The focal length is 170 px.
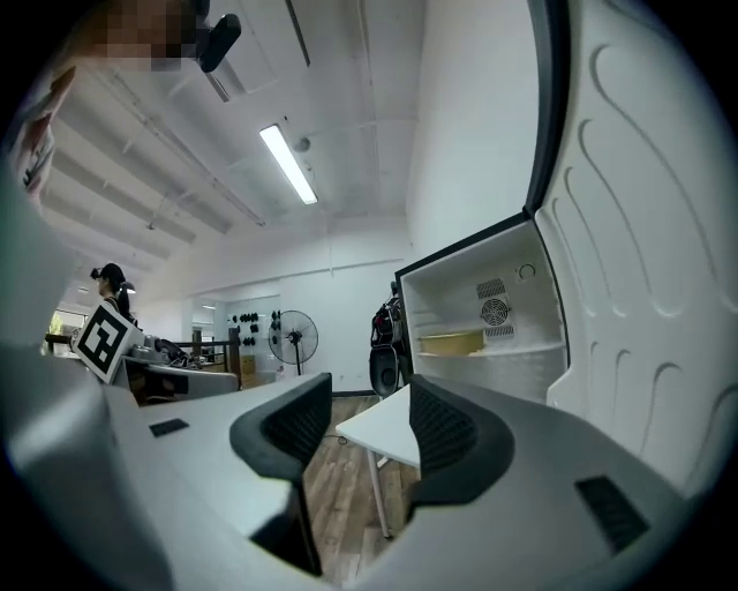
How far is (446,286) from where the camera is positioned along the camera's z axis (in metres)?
0.588

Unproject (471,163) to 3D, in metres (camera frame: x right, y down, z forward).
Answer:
(0.605, -0.759, 0.809)

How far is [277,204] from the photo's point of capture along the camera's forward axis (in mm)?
2702

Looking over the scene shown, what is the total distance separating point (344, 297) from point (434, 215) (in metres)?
1.795

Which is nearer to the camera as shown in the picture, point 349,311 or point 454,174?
point 454,174

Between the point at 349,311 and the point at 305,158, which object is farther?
the point at 349,311

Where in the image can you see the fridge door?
(646,232)

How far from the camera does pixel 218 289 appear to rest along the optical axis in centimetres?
304.3

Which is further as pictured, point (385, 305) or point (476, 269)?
point (385, 305)

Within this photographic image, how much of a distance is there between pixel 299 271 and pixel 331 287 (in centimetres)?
67.6

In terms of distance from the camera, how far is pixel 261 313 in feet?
12.635

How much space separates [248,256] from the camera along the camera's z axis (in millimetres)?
3084

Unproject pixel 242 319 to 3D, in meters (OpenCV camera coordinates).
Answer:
(-3.359, 0.755, 3.975)

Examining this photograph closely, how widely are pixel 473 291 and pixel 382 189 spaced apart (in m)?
2.533

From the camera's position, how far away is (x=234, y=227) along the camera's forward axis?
10.691 ft

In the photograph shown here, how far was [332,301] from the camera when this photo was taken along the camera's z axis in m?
2.772

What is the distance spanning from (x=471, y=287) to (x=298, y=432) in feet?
1.988

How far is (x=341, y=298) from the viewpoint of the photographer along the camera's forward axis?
277.1 cm
